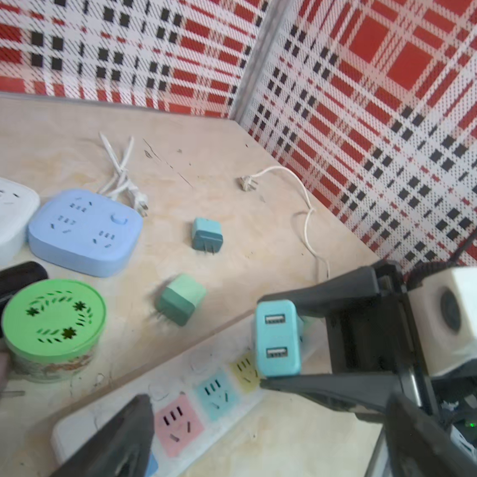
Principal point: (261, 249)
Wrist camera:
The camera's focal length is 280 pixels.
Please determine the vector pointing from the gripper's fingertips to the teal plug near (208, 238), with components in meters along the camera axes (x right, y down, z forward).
(-0.087, -0.065, 0.317)
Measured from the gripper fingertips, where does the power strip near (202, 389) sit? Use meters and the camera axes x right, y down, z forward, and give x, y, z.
(-0.061, 0.071, 0.168)
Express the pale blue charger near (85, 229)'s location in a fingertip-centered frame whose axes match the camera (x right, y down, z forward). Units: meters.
(-0.205, -0.071, 0.221)
